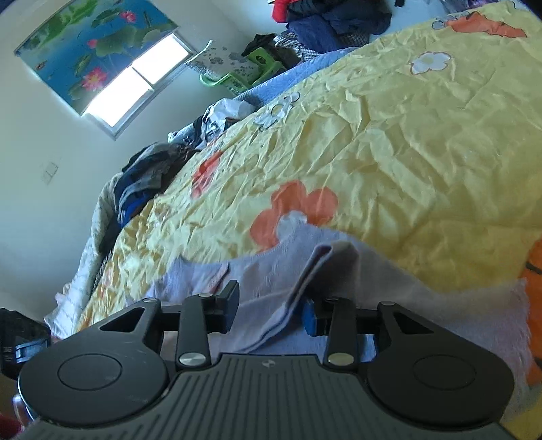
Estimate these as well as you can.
- Which of the two, the spot at <423, 78> or the spot at <256, 55>, is further from the camera?
[1] the spot at <423, 78>
[2] the spot at <256, 55>
- 2
- What distance is the spot at <53, 208> from the camera at?
[1] 1502 mm
[2] 726 mm
- 1
- Is it the spot at <366, 227> or the spot at <155, 135> that's closer to the camera?
[1] the spot at <155, 135>
[2] the spot at <366, 227>
- 2
- Compute the depth of the spot at <374, 326> in camera coordinates.
[1] 149 mm
[2] 493 mm
[3] 82 mm
[4] 271 mm
- 3
- Checking: how far is the spot at <362, 272> from my camera right now?
[1] 238 mm
[2] 138 mm
[3] 410 mm
- 2
